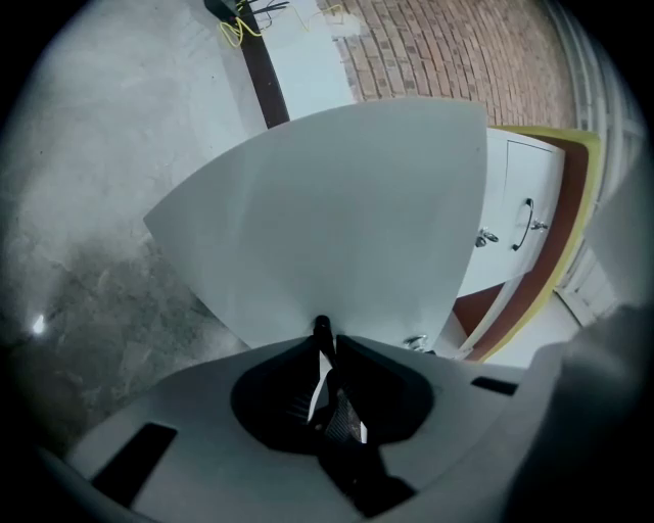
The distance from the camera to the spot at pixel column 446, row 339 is 59.4 cm.
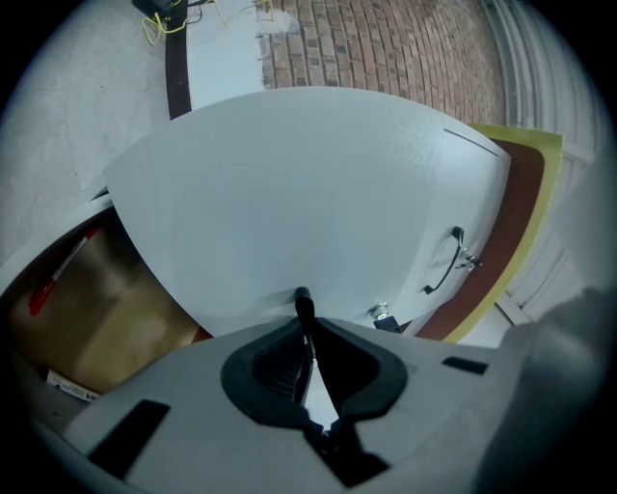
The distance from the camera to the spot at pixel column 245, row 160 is 6.7 cm.
